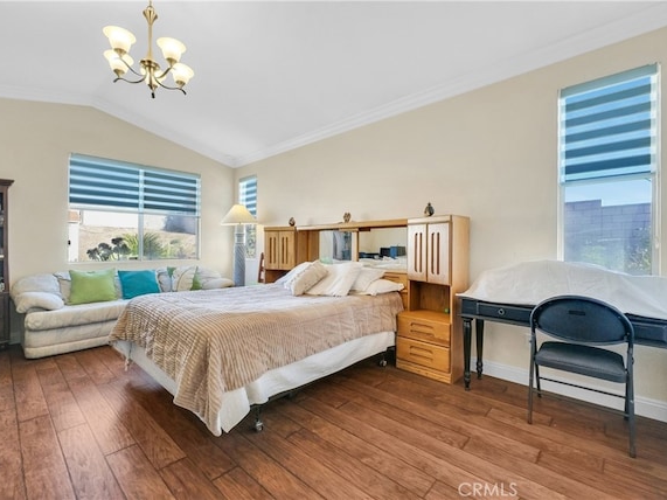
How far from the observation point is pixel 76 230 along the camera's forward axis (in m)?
4.32

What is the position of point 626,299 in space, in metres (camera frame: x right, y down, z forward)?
(1.90, 0.32, 2.13)

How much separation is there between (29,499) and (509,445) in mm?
2554

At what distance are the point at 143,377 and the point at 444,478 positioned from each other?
2.59m

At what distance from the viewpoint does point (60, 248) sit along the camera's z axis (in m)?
4.12

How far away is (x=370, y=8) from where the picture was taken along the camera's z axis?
239 centimetres

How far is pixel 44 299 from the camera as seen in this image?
10.8ft

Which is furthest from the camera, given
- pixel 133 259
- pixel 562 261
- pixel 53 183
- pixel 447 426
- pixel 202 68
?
pixel 133 259

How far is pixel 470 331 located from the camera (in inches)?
110

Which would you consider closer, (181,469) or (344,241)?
(181,469)

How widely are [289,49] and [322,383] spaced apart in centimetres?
304

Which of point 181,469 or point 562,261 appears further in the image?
point 562,261

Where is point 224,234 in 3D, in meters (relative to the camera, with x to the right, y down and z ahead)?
(-2.03, -0.30, 5.85)

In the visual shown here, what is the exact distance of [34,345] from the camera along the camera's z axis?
319cm

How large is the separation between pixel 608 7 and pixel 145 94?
467 centimetres

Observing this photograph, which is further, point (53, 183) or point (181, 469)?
point (53, 183)

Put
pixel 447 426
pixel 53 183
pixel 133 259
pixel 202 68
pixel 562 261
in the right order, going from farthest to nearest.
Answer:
pixel 133 259, pixel 53 183, pixel 202 68, pixel 562 261, pixel 447 426

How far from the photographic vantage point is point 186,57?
3.21 metres

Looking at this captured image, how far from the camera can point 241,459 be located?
178 centimetres

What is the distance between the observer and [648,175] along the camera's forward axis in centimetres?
235

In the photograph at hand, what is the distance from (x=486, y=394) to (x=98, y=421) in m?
2.91

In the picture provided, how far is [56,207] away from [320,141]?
363cm

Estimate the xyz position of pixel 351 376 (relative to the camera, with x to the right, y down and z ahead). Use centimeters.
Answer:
(16, 118, 296)
